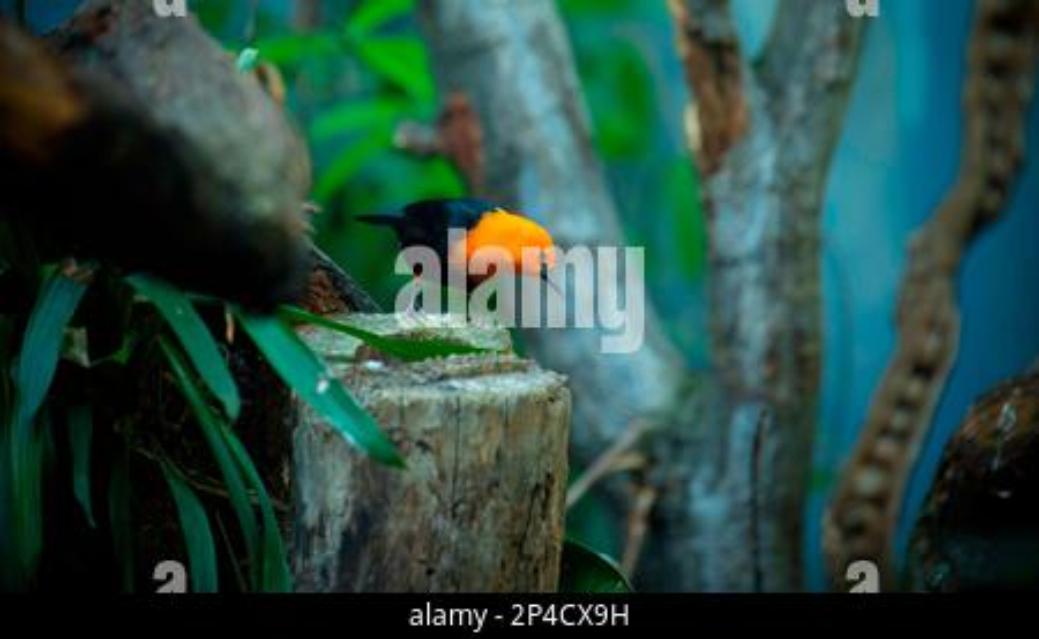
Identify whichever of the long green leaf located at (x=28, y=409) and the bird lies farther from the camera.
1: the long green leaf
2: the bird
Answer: 2
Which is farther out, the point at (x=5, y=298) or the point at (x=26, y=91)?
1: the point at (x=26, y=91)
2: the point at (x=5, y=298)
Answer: 2
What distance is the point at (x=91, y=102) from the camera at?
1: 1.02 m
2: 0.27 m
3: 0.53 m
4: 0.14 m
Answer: 1
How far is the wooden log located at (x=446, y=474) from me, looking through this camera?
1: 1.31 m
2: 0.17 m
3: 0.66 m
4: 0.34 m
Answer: 1
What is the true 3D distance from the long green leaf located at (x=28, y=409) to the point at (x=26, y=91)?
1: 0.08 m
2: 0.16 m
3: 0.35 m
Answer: 3
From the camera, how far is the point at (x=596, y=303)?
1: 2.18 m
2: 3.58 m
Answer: 1
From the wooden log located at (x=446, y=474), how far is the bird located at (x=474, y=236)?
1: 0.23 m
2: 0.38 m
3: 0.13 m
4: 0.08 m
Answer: 2
